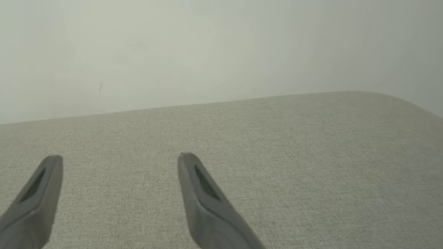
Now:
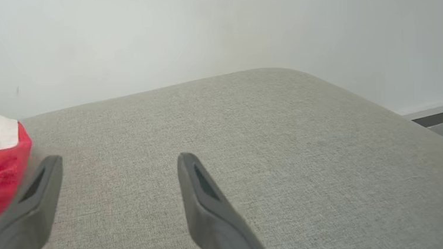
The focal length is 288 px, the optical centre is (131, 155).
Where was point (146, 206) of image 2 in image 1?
[252, 213]
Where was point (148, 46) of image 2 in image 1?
[235, 56]
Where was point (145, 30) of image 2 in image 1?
[235, 40]
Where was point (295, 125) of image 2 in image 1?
[407, 153]
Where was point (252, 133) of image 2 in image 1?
[359, 156]
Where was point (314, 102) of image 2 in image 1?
[425, 131]
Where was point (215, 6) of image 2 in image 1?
[313, 21]
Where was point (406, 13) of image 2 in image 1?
out of view
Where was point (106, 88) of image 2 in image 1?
[186, 94]
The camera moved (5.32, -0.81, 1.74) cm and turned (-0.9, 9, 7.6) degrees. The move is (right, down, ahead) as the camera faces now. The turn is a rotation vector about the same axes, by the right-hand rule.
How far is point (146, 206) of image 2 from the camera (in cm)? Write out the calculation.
In image 1: (252, 213)
Lens distortion: small
Corrected for the turn = (252, 213) rotated by (0.9, -9, -7.6) degrees = (207, 193)
Parallax in x = 207 − 146 = 61 px
Pixels from centre = 207 − 131 = 76 px
Depth = (focal length × move right − pixels from centre × move ahead) ÷ parallax = (288 × 5.32 − 76 × 1.74) ÷ 61 = (1532.16 − 132.24) ÷ 61 = 1399.92 ÷ 61 = 22.9 cm
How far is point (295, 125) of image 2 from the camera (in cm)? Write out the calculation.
In image 1: (407, 153)
Lens distortion: too large to triangulate
Depth ≈ 30.2 cm
